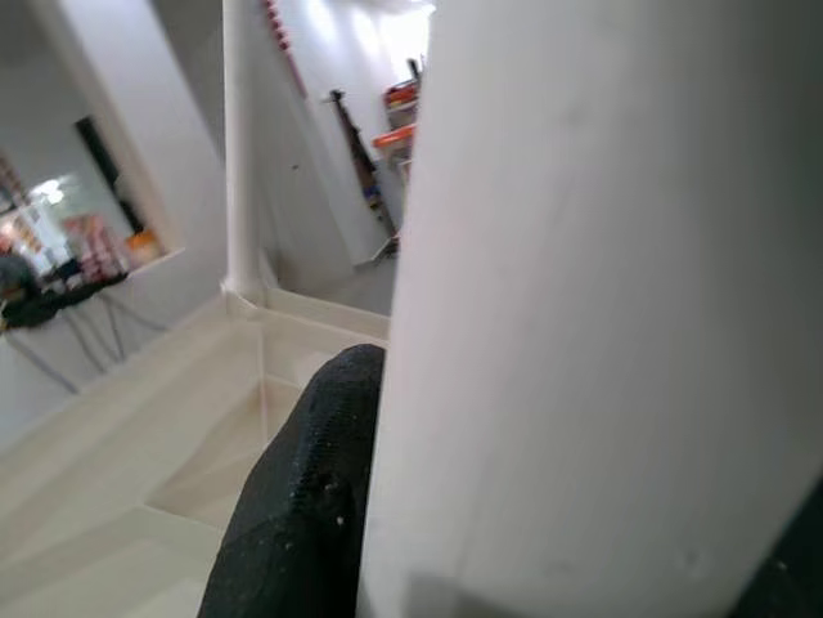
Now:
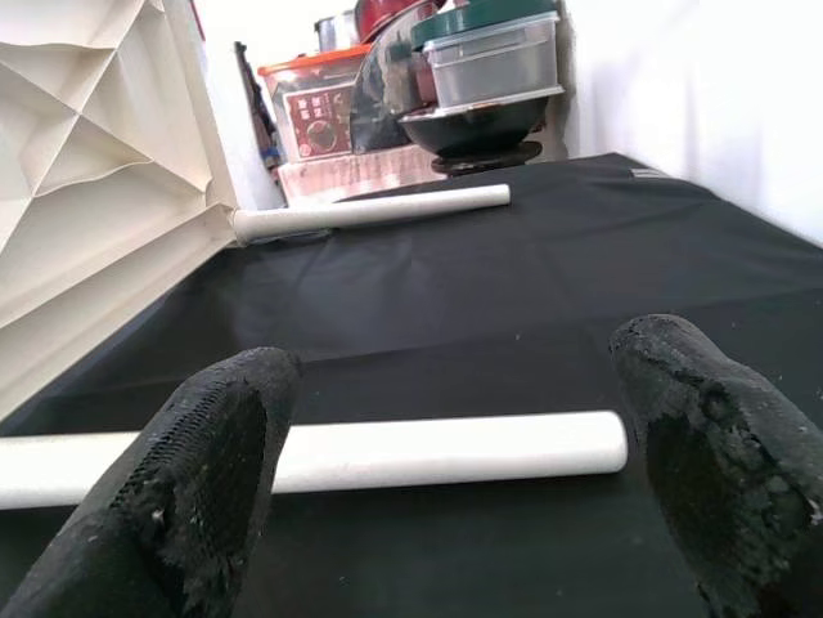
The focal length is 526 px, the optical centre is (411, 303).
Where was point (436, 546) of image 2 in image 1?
out of view
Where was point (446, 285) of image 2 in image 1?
hidden
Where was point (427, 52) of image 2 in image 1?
hidden
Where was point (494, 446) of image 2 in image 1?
out of view
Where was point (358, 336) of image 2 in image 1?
hidden
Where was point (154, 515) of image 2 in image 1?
on the gripper
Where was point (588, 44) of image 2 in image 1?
hidden
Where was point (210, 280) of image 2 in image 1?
hidden
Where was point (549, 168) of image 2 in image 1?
hidden
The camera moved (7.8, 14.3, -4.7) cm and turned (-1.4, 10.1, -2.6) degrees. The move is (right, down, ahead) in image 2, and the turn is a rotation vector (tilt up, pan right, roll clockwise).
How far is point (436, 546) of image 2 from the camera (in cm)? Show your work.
Match in image 1: out of view, so can't triangulate
Depth by eye: about 22.2 cm
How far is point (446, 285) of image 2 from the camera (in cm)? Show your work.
Match in image 1: hidden, so can't triangulate
Depth by eye: about 47.4 cm
